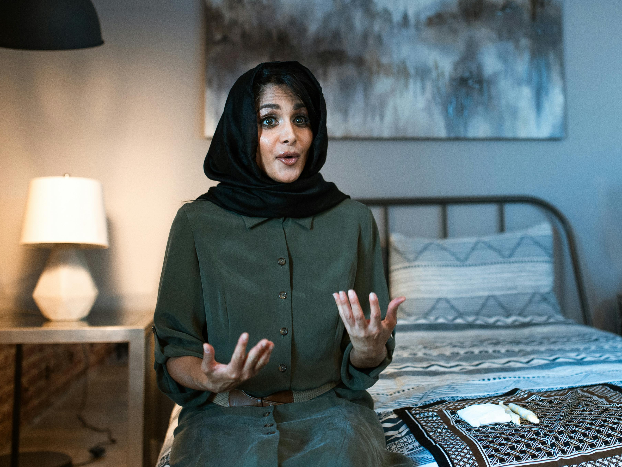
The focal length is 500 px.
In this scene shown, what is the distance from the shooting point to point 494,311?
7.39 feet

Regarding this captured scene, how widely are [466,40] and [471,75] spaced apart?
0.59 ft

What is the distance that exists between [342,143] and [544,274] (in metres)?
1.16

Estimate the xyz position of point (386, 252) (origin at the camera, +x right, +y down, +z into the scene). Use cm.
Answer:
(39, 10, 255)

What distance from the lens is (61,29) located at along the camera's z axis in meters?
1.59

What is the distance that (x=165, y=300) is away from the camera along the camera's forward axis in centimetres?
101

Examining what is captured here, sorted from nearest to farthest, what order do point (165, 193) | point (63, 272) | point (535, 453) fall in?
point (535, 453) → point (63, 272) → point (165, 193)

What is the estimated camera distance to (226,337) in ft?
3.38

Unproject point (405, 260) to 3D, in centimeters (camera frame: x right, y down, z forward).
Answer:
(44, 12, 232)

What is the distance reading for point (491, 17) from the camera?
2.60 meters

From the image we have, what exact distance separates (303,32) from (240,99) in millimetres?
1542

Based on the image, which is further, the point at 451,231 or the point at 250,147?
the point at 451,231

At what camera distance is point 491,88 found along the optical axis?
260cm

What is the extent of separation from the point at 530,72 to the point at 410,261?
124 cm

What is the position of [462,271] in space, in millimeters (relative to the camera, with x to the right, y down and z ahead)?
(691, 175, 2265)

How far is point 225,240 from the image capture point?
1.08m

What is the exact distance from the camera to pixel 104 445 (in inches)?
88.4

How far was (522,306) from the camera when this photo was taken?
2269 millimetres

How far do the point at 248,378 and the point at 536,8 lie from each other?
2614 mm

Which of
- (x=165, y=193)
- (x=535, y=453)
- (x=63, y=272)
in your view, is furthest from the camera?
(x=165, y=193)

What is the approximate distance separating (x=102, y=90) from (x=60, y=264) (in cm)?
89

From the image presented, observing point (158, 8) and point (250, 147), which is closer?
point (250, 147)

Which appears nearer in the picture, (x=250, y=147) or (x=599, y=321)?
(x=250, y=147)
